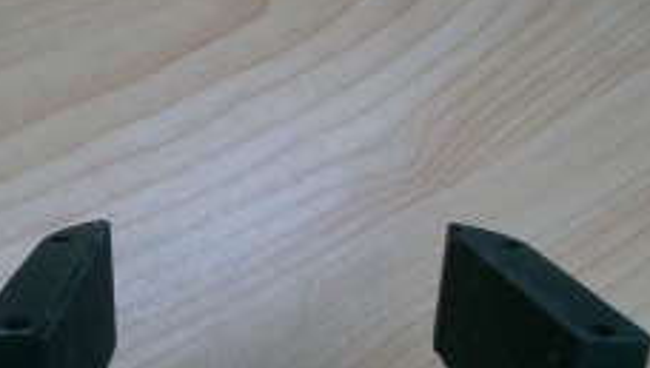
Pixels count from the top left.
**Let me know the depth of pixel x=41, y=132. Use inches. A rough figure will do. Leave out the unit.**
6

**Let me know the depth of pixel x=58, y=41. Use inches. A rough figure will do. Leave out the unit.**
6

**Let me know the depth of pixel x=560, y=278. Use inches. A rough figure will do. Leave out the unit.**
3

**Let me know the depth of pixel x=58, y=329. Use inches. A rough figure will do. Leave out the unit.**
3

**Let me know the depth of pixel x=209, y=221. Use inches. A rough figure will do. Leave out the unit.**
5

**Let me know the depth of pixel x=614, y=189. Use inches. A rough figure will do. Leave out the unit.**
7

